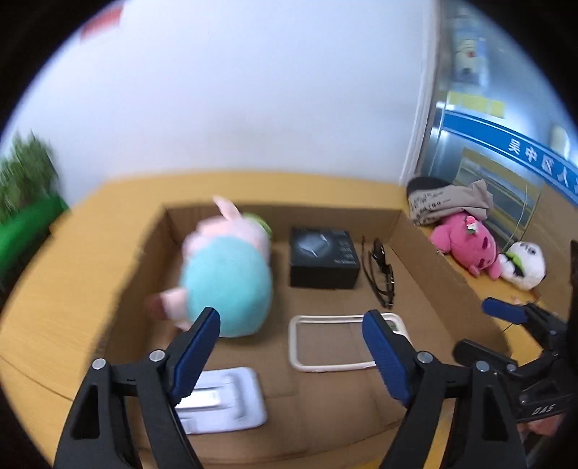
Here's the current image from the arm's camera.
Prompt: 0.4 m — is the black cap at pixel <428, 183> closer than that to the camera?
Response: no

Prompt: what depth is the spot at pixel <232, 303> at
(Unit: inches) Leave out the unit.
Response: 7.5

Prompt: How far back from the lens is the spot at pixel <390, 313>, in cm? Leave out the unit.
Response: 29.0

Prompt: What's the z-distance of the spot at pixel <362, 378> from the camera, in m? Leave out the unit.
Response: 0.210

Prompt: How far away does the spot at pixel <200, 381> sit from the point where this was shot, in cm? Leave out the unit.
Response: 16.6

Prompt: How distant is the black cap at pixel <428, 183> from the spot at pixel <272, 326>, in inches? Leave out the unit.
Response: 30.1

